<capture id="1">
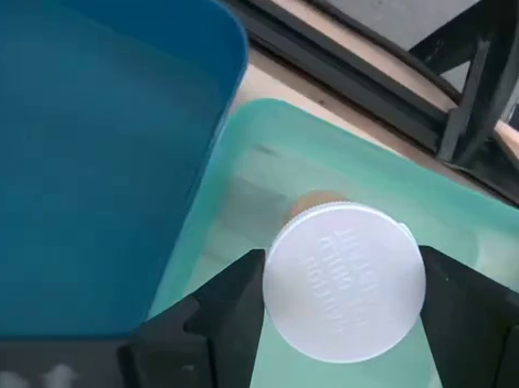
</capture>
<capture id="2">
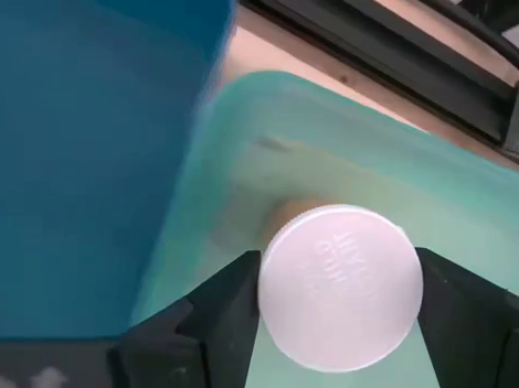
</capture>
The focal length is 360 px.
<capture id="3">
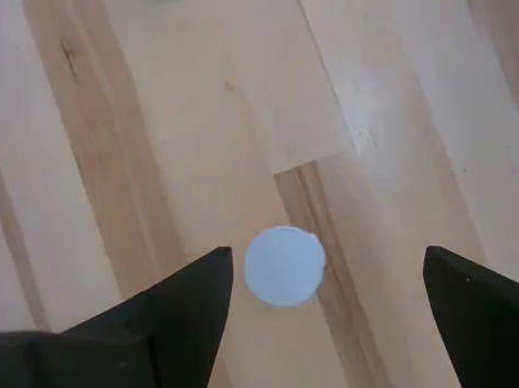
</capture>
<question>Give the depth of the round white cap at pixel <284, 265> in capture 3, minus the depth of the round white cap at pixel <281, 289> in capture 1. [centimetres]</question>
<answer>2.0cm.</answer>
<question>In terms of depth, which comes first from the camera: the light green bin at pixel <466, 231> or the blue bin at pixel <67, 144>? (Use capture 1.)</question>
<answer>The blue bin.</answer>
